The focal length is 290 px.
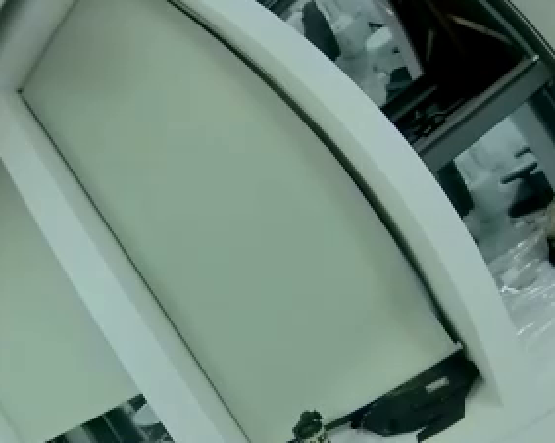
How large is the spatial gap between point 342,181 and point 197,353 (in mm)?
702

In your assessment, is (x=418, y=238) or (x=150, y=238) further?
(x=150, y=238)

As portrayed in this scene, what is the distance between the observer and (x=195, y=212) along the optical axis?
36.29 inches

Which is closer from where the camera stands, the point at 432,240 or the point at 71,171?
the point at 432,240

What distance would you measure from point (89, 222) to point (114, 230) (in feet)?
0.331

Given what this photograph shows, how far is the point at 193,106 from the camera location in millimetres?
936

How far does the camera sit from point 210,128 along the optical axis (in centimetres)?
92.6

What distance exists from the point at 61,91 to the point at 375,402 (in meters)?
1.646

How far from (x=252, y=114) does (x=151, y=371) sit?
86.1 centimetres

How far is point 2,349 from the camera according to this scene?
111.7 cm

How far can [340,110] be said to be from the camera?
2.328 feet

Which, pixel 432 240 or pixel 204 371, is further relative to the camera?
pixel 204 371

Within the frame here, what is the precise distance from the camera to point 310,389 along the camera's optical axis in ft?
2.780

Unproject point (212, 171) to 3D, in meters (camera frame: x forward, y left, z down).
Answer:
(0.919, 0.191, -0.158)

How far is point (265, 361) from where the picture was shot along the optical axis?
86.9cm

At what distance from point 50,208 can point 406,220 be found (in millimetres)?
1122

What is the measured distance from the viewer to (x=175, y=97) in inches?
37.29

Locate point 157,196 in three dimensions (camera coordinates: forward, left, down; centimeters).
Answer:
(94.5, 38.7, -9.4)

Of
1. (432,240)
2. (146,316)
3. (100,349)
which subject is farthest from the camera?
(100,349)

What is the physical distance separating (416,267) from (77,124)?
4.290 ft

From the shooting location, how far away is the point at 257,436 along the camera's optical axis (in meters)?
0.857

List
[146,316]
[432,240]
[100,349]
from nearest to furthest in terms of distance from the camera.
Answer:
[432,240], [146,316], [100,349]

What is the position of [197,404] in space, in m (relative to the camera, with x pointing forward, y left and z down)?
(0.769, 0.217, 0.559)
